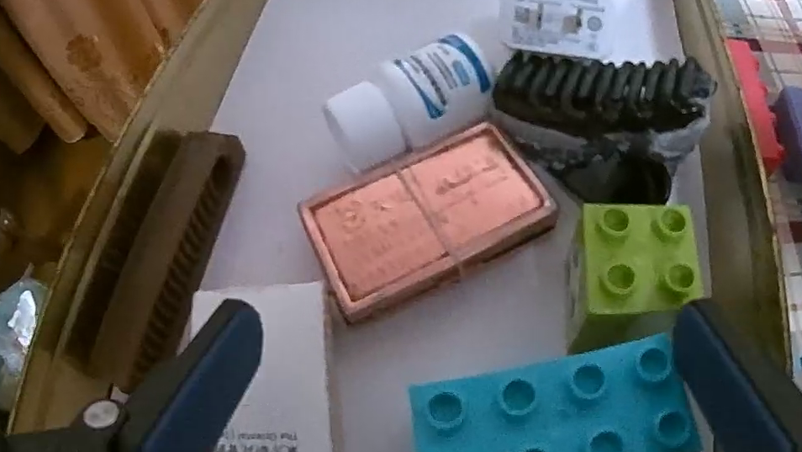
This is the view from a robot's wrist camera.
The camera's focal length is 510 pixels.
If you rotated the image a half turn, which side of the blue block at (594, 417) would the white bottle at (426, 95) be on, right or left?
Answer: right
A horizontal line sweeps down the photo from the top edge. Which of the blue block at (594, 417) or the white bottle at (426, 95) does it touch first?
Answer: the white bottle
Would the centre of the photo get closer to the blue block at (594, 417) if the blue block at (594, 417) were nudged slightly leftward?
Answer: yes
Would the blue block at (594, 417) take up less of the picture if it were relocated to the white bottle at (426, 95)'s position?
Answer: yes
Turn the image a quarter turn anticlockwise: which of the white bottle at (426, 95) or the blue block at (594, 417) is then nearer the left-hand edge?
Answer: the white bottle
